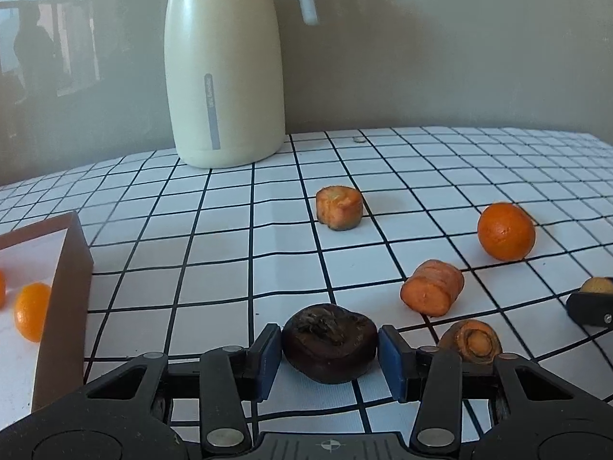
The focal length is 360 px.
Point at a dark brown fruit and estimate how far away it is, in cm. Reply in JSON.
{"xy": [327, 341], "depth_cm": 13.6}
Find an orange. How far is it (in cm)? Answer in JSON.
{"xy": [505, 229], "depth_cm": 21.6}
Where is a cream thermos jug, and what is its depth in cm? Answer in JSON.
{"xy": [223, 44], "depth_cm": 30.1}
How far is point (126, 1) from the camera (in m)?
0.341
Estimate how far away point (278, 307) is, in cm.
20.2
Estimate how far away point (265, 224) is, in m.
0.278
